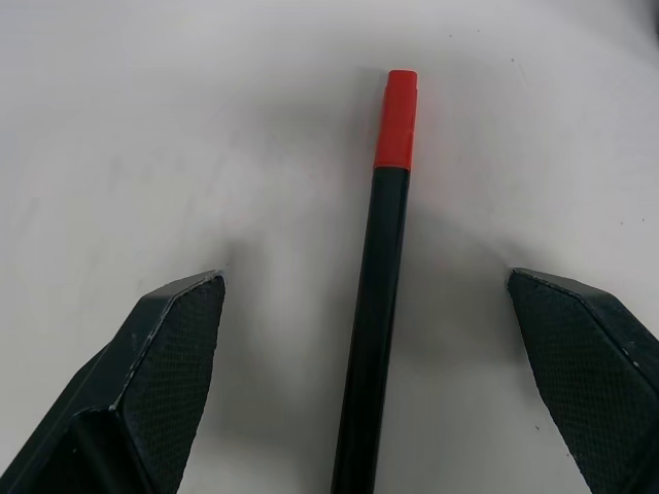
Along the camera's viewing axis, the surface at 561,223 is 10.6cm out.
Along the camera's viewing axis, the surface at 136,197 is 12.4cm out.
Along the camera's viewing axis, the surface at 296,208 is 11.5cm out.
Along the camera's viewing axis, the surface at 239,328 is 10.5cm out.
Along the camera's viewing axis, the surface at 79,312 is 11.4cm out.
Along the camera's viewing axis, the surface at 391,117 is 11.5cm out.
